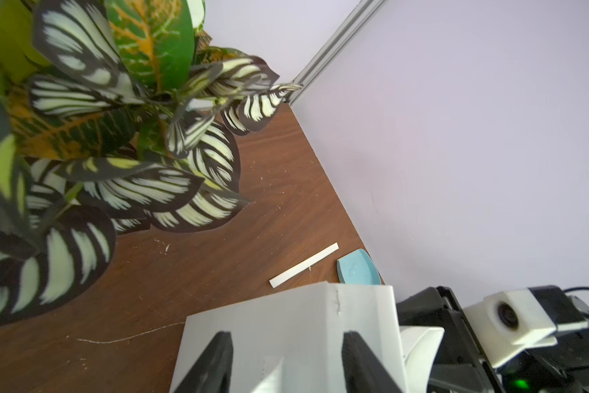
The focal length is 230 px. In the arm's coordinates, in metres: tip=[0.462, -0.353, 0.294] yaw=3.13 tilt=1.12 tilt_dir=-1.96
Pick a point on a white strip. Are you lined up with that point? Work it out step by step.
White strip: at (318, 256)
Spot straight below the gripper: (154, 344)
Offset right in the image ≈ 0.286 m
Offset up in the image ≈ 0.161 m
Image right, in the arm's axes = (cos(yaw), sin(yaw)) = (cos(3.13), sin(3.13)) = (-1.000, 0.012)
Image up, in the arm's axes = (-sin(yaw), cos(yaw)) = (-0.012, -1.000)
Move = offset right × image right + offset up × image up = 0.286 × (-1.000, 0.012) + 0.161 × (-0.012, -1.000) = (-0.288, -0.158) m
Target = tip + move = (0.462, -0.353) + (-0.288, -0.158) = (0.174, -0.511) m
Length of the move = √((-0.288)² + (-0.158)²) = 0.328 m
Lined up (within 0.02 m)? 0.328 ≥ 0.02, so no
